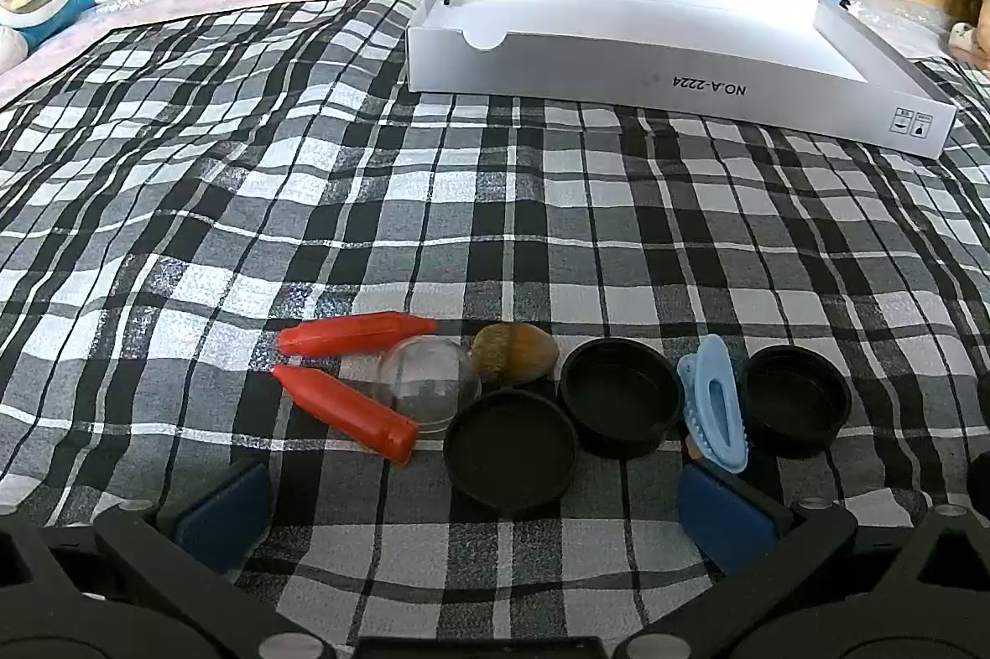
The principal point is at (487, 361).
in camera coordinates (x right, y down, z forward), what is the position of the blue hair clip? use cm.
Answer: [6.4, 2.4, 16.0]
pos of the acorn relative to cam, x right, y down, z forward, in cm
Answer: [1.0, 1.0, 16.9]
